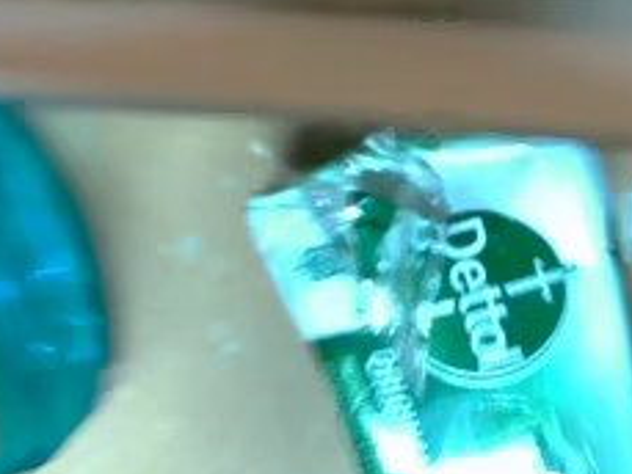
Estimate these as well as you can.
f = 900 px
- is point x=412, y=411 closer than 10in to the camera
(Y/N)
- Y
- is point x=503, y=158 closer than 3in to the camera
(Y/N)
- N
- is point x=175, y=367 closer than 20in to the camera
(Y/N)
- Y
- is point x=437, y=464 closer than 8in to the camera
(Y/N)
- Y
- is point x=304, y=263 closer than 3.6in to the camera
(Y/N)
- N
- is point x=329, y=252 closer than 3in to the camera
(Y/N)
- N
